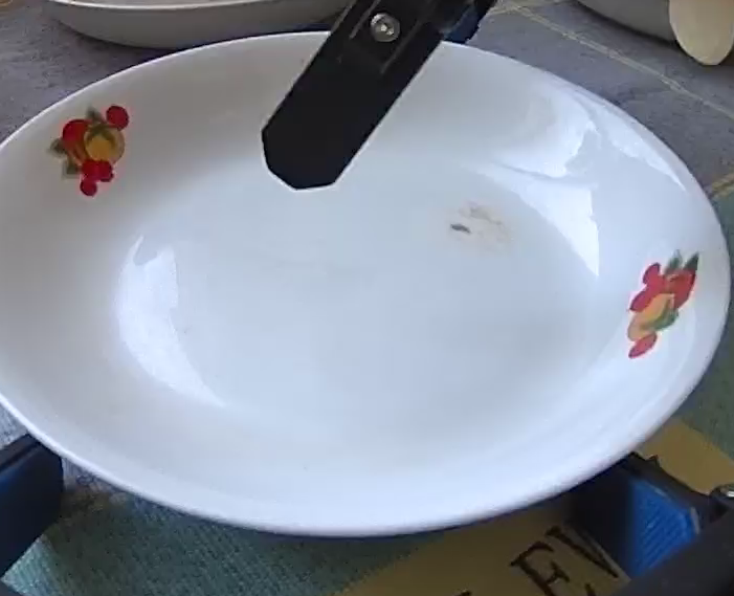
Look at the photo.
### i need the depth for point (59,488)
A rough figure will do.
I'd estimate 13 cm.

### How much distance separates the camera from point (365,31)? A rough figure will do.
It's roughly 14 cm from the lens.

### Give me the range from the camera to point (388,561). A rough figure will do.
Close to 14 cm.

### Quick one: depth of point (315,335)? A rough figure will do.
18 cm from the camera.

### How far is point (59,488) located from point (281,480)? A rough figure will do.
Best guess: 4 cm.

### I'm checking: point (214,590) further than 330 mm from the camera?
no

